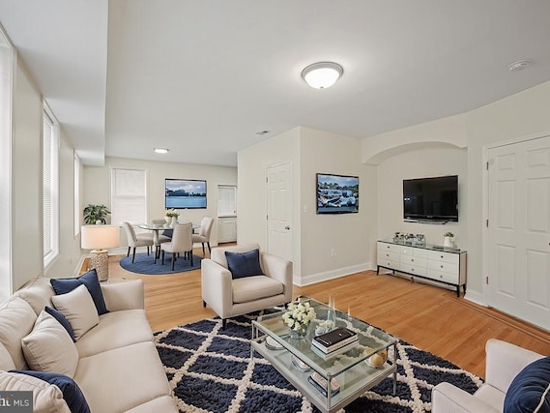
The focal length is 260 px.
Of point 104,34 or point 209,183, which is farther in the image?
point 209,183

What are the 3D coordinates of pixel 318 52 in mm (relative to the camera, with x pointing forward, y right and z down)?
(2122, 359, -1263)

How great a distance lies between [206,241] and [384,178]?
13.6 ft

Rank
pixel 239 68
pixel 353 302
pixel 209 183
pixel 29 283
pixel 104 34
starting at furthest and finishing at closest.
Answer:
pixel 209 183 → pixel 353 302 → pixel 239 68 → pixel 29 283 → pixel 104 34

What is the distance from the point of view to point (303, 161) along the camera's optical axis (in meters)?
4.06

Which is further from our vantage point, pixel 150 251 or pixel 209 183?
pixel 209 183

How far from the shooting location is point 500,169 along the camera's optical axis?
10.1 feet

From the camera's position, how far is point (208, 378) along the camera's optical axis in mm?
1894

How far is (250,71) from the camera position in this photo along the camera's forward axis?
7.87 ft

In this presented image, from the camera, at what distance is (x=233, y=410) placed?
1.61 meters

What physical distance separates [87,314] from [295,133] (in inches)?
136

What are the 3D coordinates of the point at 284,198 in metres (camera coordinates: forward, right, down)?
(4.41, 0.17, -0.13)

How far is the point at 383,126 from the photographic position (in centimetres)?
407

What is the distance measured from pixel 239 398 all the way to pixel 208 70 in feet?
8.68

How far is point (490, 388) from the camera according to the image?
1.30 m

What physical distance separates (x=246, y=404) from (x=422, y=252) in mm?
3502

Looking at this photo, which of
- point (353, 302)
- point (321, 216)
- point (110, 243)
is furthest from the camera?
point (321, 216)

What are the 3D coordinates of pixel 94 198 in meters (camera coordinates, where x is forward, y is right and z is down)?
(6.40, -4.46, -0.19)

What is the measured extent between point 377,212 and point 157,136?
4.36 m

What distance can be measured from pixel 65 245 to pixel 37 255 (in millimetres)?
1891

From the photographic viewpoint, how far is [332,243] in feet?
14.5

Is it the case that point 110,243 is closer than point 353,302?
Yes

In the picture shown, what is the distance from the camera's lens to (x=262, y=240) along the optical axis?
16.4 ft
